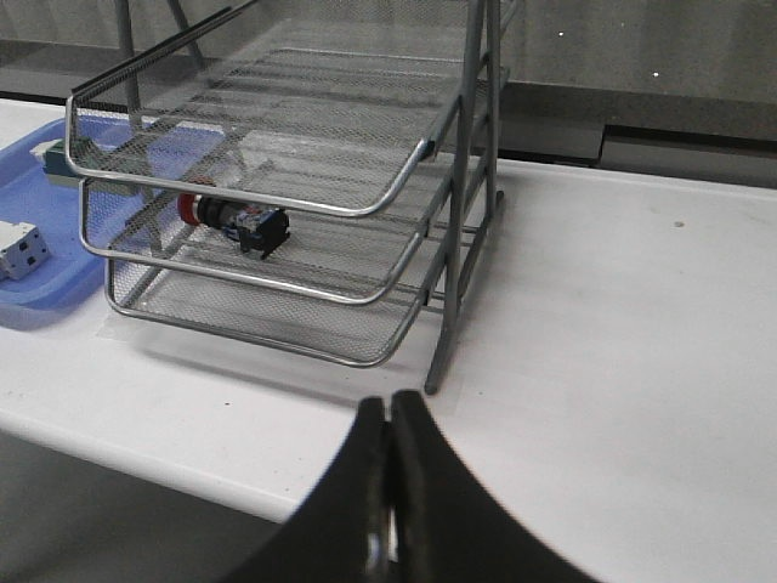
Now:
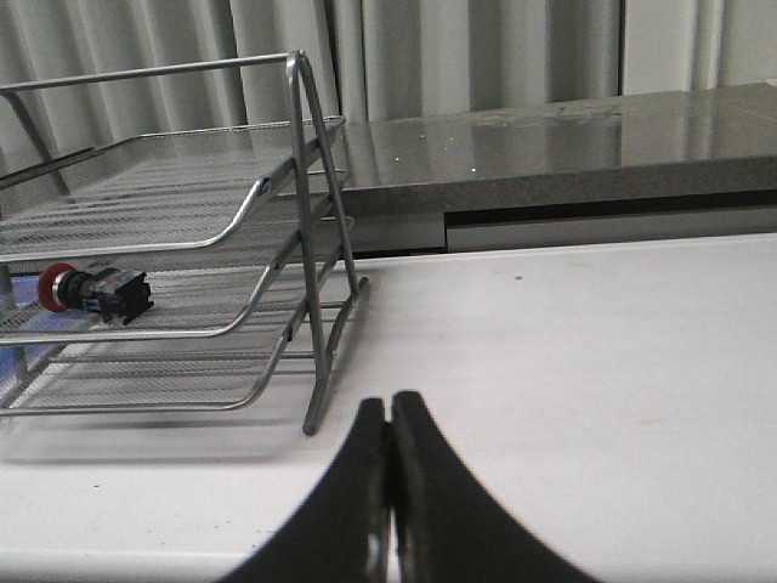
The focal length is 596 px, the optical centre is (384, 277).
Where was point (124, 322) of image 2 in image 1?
[261, 256]
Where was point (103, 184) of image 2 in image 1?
[240, 57]
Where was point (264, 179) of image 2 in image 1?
[428, 141]
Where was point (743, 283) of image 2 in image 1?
out of view
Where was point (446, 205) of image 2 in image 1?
[611, 117]
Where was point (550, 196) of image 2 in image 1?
[745, 127]
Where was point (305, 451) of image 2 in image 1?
hidden
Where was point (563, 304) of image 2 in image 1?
[728, 276]
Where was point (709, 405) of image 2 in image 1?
out of view
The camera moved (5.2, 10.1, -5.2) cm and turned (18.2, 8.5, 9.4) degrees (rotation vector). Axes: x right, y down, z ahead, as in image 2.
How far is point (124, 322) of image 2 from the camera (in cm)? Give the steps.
In image 1: (261, 256)
Lens distortion: small
Corrected for the turn = (261, 256) rotated by (-18.2, -8.5, -9.4) degrees = (171, 484)
Disparity in y = 484 - 322 = 162 px
Pixels from centre = 484 - 277 = 207 px
Depth = (focal length · move down - pixels from centre · move ahead) / disparity = (596 · 10.1 - 207 · (-5.2)) / 162 = (6019.6 - (-1076.4)) / 162 = 7096 / 162 = 43.8 cm
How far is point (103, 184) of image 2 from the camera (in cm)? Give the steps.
In image 1: (240, 57)
Lens distortion: small
Corrected for the turn = (240, 57) rotated by (-18.2, -8.5, -9.4) degrees = (134, 282)
Disparity in y = 282 - 184 = 98 px
Pixels from centre = 282 - 277 = 5 px
Depth = (focal length · move down - pixels from centre · move ahead) / disparity = (596 · 10.1 - 5 · (-5.2)) / 98 = (6019.6 - (-26)) / 98 = 6045.6 / 98 = 61.7 cm
